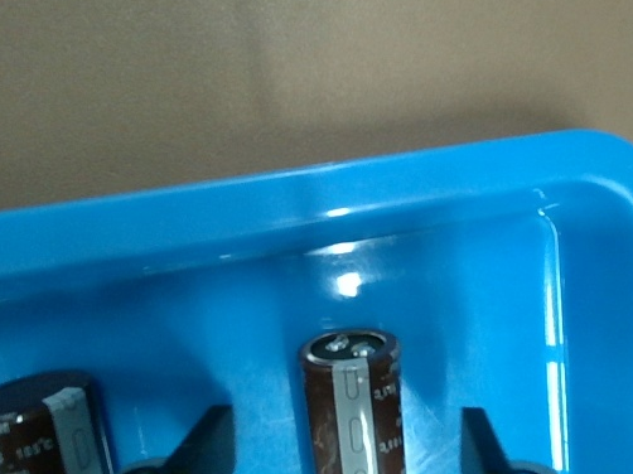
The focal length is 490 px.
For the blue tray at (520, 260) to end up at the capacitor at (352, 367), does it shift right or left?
left
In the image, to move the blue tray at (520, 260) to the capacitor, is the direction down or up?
down
